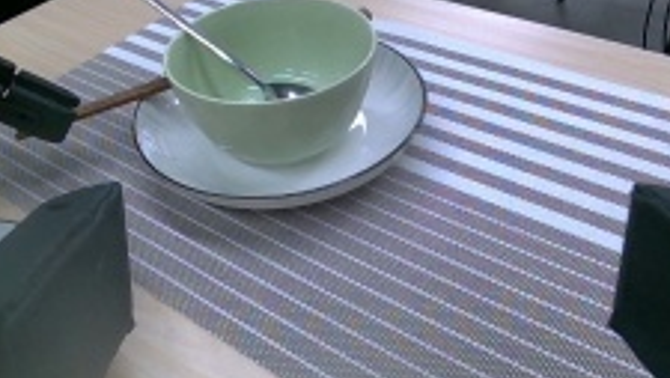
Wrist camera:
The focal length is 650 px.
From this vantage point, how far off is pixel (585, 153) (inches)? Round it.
15 inches
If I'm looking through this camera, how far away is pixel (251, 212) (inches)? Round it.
15 inches
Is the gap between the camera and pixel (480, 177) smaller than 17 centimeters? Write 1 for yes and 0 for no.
0
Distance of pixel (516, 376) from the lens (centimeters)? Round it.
28 centimeters
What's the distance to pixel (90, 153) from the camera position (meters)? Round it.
0.42 meters
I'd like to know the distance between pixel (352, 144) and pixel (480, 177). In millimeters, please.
79 millimeters
